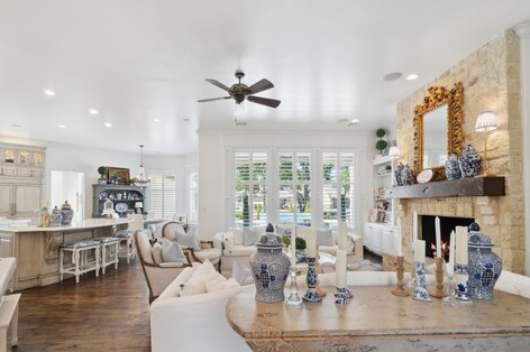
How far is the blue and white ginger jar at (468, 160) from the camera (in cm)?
318.4
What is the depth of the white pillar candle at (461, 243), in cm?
148.0
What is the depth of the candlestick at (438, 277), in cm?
156.3
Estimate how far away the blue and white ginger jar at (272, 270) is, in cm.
149.6
